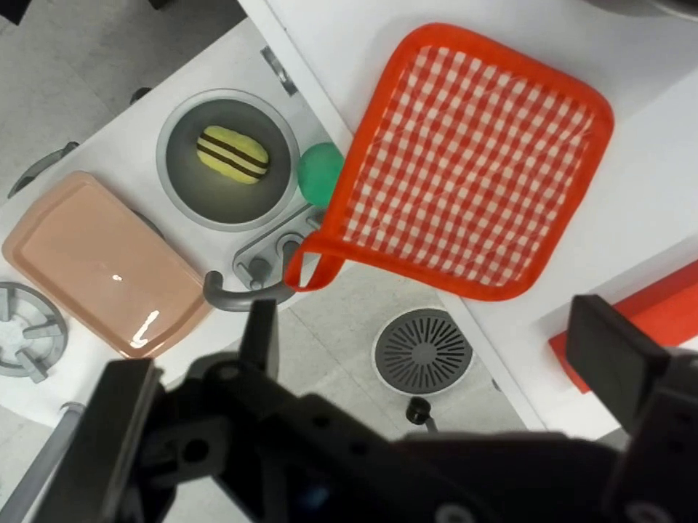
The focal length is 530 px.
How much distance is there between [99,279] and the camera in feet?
2.026

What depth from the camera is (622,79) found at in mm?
231

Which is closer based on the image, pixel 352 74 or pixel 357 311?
pixel 352 74

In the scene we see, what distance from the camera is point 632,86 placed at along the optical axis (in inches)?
9.16

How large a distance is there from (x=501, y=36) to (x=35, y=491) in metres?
0.651

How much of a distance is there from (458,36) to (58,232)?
535mm

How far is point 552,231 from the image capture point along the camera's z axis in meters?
0.244

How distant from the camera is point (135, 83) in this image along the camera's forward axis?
0.973 m

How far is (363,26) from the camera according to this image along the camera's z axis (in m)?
0.218

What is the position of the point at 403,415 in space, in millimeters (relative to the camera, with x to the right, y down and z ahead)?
(132, 373, 1300)

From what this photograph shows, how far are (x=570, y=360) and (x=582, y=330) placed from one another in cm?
1.3

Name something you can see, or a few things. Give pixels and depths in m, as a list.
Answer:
- red-checked pot holder (468,163): 0.233 m
- sink (177,189): 0.609 m
- red block (686,301): 0.256 m

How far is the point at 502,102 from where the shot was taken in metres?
0.225

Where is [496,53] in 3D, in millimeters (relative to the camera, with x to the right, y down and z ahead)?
(59, -84, 216)

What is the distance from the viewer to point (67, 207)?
0.584m

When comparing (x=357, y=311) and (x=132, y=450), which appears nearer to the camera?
(x=132, y=450)

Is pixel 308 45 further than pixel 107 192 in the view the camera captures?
No

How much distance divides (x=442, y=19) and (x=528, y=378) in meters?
0.183
